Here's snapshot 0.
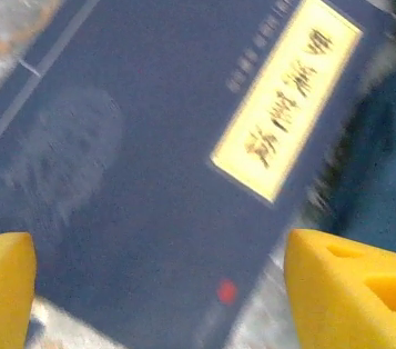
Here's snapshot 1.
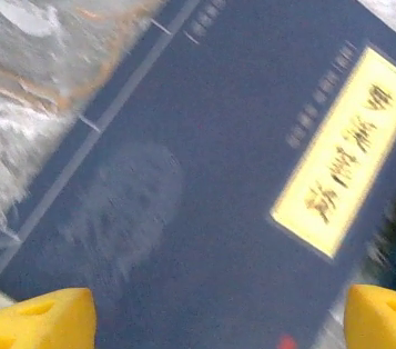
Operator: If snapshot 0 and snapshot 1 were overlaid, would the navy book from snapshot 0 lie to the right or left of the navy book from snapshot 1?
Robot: left
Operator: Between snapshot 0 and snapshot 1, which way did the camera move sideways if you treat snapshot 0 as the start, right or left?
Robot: left
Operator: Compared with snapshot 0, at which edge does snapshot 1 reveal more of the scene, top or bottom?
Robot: top
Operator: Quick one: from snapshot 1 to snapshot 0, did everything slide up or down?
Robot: up
